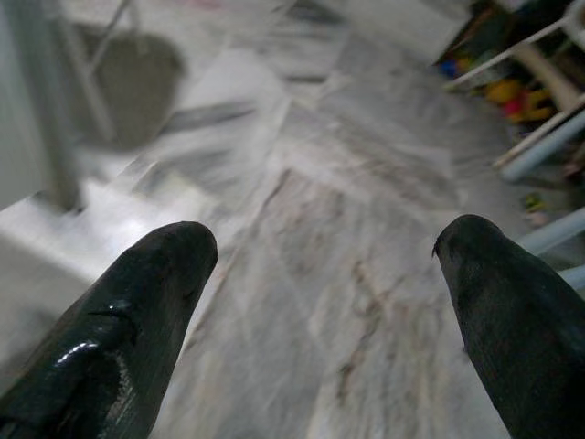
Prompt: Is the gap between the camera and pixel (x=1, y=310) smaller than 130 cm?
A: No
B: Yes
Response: B

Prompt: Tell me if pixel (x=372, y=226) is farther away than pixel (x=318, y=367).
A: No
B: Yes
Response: B

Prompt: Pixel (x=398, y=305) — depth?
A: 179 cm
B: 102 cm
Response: B

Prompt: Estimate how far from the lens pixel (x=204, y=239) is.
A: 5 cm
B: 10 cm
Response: B

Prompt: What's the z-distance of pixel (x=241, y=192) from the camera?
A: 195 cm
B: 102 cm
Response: B

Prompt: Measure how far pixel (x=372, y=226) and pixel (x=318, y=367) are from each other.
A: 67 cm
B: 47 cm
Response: B

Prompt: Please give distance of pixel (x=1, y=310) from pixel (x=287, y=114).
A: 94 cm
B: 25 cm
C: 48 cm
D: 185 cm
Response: A

